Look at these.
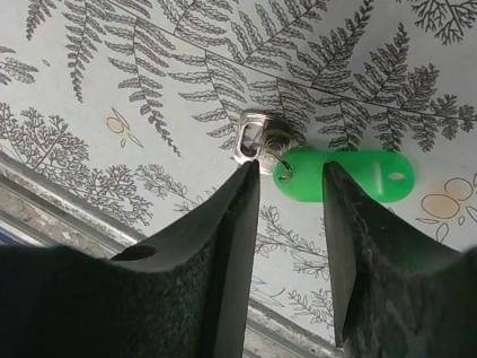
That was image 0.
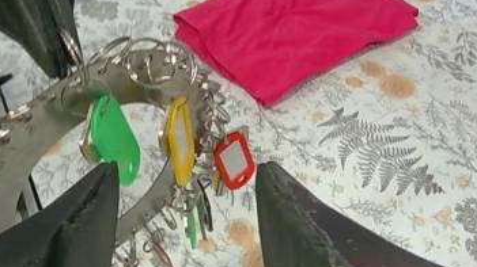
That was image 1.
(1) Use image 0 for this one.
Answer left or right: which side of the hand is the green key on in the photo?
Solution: Right
